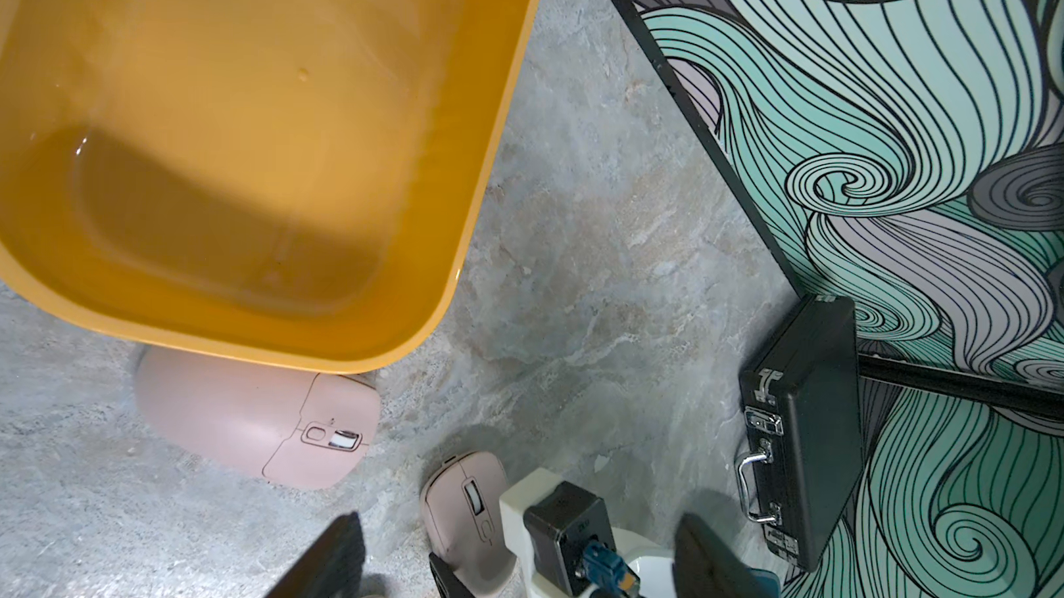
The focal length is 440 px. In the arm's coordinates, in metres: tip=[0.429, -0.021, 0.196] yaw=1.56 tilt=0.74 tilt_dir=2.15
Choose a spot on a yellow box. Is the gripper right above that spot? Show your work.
Yellow box: pixel (29, 48)
Spot straight below the gripper: (326, 367)
Gap right in the image ≈ -0.088 m
Gap up in the image ≈ 0.113 m
Image right, in the arm's axes = (cos(yaw), sin(yaw)) = (cos(1.56), sin(1.56)) = (0.011, 1.000)
Image up, in the arm's axes = (-sin(yaw), cos(yaw)) = (-1.000, 0.011)
Move = gap right · image right + gap up · image up = -0.088 · (0.011, 1.000) + 0.113 · (-1.000, 0.011) = (-0.114, -0.087) m
Goal = tip + move = (0.429, -0.021) + (-0.114, -0.087) = (0.315, -0.108) m
Distance to move = √((-0.114)² + (-0.087)²) = 0.143 m
Lined up (within 0.02 m)? 0.143 ≥ 0.02, so no
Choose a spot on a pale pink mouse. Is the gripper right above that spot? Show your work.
Pale pink mouse: pixel (467, 506)
Spot straight below the gripper: (326, 367)
Gap right in the image ≈ 0.087 m
Gap up in the image ≈ -0.104 m
Image right, in the arm's axes = (cos(yaw), sin(yaw)) = (cos(1.56), sin(1.56)) = (0.011, 1.000)
Image up, in the arm's axes = (-sin(yaw), cos(yaw)) = (-1.000, 0.011)
Move = gap right · image right + gap up · image up = 0.087 · (0.011, 1.000) + (-0.104) · (-1.000, 0.011) = (0.105, 0.086) m
Goal = tip + move = (0.429, -0.021) + (0.105, 0.086) = (0.534, 0.065) m
Distance to move = √(0.105² + 0.086²) = 0.136 m
Lined up (within 0.02 m)? 0.136 ≥ 0.02, so no
